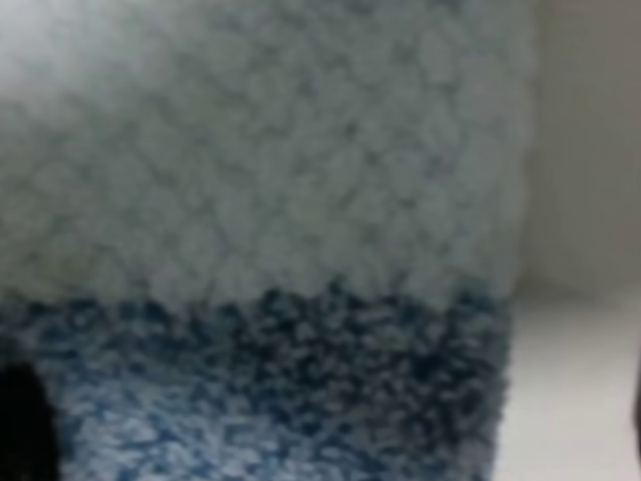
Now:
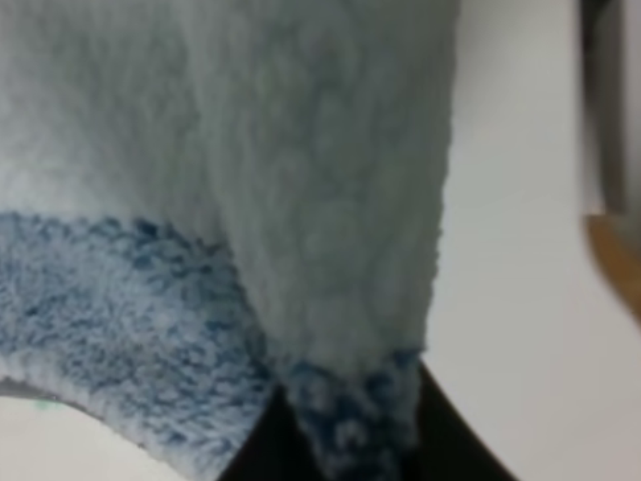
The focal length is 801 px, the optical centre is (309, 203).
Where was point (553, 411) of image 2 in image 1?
out of view
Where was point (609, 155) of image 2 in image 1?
out of view
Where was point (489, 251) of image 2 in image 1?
out of view
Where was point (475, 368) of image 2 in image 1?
out of view
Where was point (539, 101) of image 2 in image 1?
out of view
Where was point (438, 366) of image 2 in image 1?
out of view
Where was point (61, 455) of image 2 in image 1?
out of view
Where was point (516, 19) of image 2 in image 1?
out of view
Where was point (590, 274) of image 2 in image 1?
out of view
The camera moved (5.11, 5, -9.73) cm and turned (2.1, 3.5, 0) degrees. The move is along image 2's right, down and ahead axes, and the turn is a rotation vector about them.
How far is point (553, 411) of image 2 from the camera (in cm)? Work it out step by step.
In image 1: out of view, so can't triangulate
Depth ≈ 24.9 cm
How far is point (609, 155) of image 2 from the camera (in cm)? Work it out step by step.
In image 1: out of view, so can't triangulate
Depth ≈ 22.3 cm
